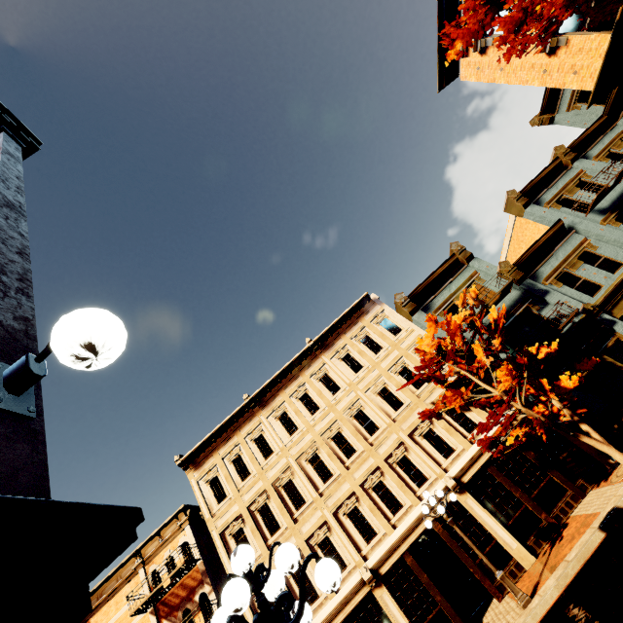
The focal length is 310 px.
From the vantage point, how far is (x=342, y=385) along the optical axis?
17688 millimetres

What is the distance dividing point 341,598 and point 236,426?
366 inches

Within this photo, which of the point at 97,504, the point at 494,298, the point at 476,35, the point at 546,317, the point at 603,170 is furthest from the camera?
the point at 603,170

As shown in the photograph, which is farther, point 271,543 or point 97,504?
point 271,543

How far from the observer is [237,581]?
2.66m

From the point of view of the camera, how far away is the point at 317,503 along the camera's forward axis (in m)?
14.7

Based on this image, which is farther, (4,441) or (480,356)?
(480,356)

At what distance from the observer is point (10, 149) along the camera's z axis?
5.03 metres

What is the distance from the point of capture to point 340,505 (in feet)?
47.5

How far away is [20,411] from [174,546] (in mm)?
20377

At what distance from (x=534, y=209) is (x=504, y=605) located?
19829 mm

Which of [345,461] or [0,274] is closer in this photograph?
[0,274]

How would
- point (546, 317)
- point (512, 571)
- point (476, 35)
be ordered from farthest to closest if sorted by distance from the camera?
point (546, 317)
point (512, 571)
point (476, 35)

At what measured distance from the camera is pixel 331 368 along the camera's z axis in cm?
1833

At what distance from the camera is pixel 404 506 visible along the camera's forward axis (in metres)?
13.6

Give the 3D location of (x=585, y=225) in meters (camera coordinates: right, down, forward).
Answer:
(15.46, -4.86, 17.58)

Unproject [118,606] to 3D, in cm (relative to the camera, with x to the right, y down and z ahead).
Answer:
(-992, 1516, 1598)

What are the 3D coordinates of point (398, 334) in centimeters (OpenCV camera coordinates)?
(511, 134, 1827)

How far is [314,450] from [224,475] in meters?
5.23

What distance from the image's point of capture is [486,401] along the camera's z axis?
13344mm

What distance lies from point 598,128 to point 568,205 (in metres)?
7.34

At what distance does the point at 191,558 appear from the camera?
16.3m

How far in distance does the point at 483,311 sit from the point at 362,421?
8.09 m
